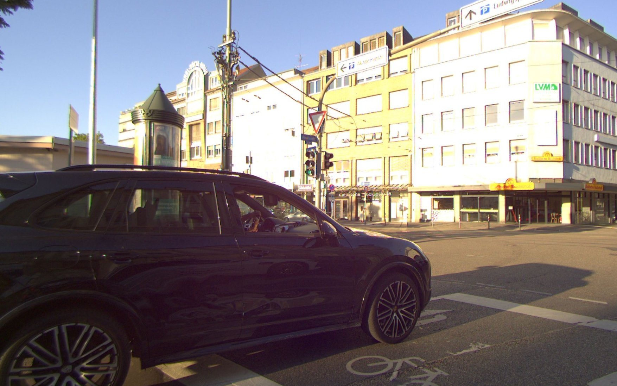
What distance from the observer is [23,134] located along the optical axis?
14387mm

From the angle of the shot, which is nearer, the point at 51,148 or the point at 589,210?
the point at 51,148

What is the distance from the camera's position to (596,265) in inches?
325

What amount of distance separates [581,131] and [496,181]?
9.91 meters

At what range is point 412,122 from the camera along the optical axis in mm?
33088

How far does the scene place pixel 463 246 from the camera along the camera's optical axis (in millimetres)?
11546

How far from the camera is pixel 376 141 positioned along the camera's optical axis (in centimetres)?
3531

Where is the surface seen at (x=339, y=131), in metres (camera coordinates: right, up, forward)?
(3.39, 6.50, 38.18)

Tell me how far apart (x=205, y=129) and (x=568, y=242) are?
154ft

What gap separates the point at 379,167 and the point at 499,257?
2639 cm

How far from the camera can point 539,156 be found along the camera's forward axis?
88.9ft

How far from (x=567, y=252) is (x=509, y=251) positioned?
5.35 feet

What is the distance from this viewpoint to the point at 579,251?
10147mm

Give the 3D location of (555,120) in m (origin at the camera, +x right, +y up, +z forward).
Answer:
(19.66, 5.49, 27.33)

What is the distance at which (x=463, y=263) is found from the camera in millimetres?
8300

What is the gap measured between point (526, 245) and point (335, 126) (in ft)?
92.7

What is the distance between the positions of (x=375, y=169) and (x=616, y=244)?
942 inches

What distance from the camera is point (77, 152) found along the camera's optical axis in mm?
15640

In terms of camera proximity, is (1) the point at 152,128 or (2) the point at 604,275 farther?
(1) the point at 152,128

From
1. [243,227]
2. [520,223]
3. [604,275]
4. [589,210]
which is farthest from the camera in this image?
[589,210]

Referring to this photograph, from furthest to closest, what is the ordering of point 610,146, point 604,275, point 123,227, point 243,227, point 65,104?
point 610,146, point 65,104, point 604,275, point 243,227, point 123,227

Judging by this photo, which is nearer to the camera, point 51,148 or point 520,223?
point 51,148

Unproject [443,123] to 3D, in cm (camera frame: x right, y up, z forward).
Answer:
(1442, 719, 3699)
